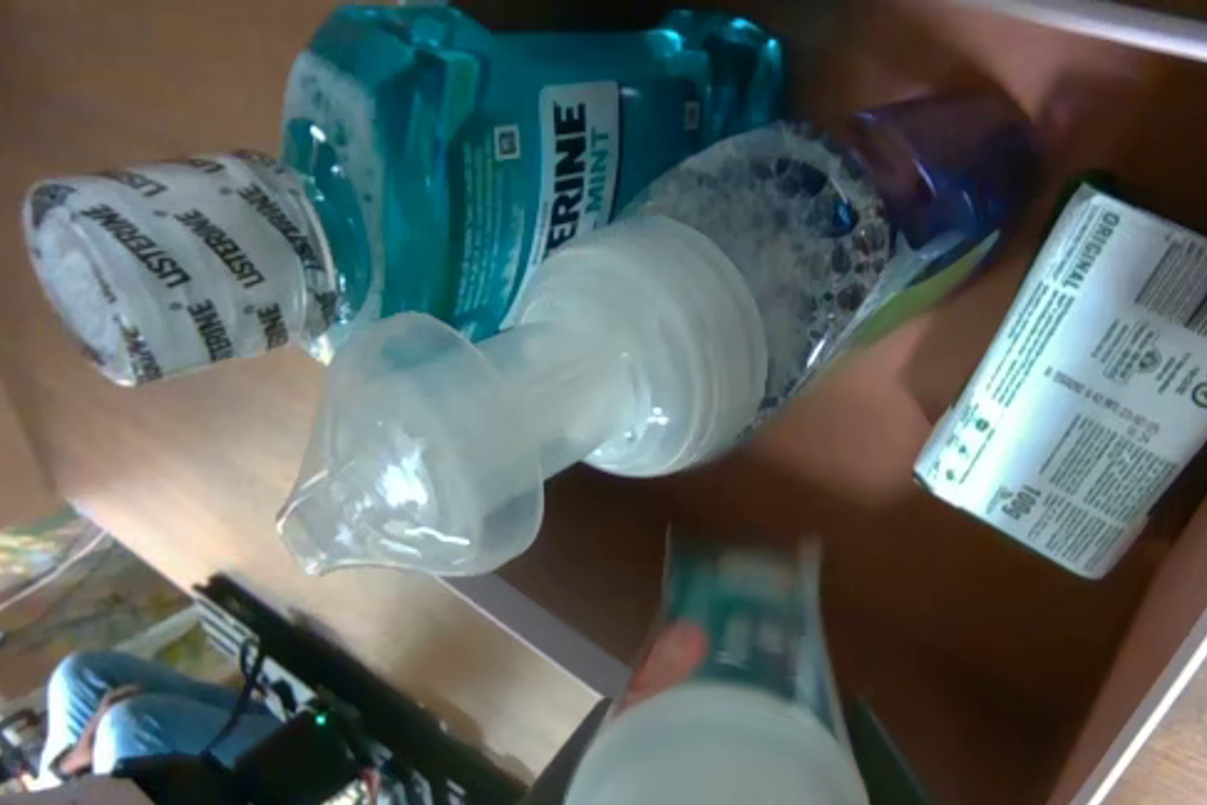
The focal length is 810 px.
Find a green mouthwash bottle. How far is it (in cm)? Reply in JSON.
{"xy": [478, 137], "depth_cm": 14.4}
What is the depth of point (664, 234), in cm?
12.9
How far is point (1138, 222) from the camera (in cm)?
16.8
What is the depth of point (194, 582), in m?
0.70
